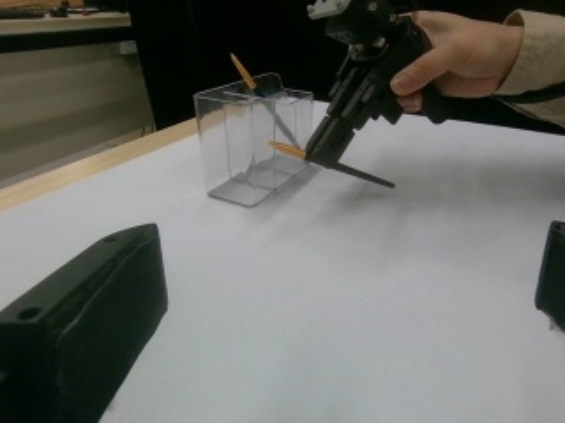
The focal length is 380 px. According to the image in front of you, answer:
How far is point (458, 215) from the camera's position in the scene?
35.1 cm

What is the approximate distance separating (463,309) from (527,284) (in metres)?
0.062

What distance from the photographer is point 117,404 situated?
199mm

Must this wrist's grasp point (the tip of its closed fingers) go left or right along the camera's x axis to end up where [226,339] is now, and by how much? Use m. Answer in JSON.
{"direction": "left", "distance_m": 0.052}

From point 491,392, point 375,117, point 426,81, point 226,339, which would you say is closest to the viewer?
point 491,392

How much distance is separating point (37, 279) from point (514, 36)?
417mm

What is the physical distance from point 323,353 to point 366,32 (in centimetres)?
24.6

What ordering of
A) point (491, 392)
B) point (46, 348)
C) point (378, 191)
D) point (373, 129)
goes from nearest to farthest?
point (46, 348)
point (491, 392)
point (378, 191)
point (373, 129)

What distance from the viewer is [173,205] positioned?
378 millimetres

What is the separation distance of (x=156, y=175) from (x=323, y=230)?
0.211m

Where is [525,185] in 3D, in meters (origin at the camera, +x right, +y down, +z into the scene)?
(0.271, -0.029, 0.405)

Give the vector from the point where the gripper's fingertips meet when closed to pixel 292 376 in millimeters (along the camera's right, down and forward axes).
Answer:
(-13, 83, 96)

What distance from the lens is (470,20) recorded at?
0.309 metres

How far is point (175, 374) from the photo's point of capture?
21.2 cm

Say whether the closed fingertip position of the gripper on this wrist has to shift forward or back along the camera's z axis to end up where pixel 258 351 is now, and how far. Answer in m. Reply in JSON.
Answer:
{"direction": "forward", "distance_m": 0.112}

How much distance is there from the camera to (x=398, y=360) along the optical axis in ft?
0.705

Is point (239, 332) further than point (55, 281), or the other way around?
point (239, 332)

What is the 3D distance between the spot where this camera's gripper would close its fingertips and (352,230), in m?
0.227

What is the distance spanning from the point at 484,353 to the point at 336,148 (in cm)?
19.1

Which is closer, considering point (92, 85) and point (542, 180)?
point (542, 180)

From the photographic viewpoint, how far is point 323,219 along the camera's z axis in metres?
0.352

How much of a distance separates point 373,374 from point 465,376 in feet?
0.168

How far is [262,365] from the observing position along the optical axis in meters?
0.215

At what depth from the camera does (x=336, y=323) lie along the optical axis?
241mm

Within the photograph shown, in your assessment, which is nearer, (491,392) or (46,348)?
(46,348)

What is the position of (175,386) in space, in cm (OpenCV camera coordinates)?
(-5.6, 9.3, 20.6)

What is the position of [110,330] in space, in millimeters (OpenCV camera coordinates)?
(-31, 22, 72)
